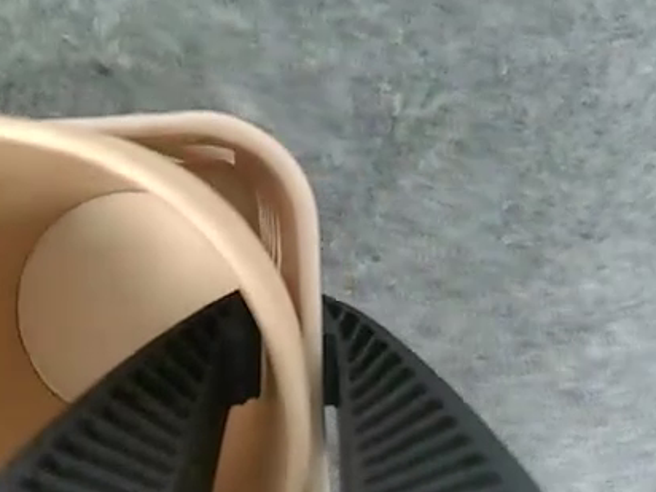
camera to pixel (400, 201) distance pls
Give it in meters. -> 0.270
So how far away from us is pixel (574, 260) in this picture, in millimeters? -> 280
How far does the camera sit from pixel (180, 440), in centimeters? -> 9.9
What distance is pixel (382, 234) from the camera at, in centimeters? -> 27.1
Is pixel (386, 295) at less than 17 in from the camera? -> Yes
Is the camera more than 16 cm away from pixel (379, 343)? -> No
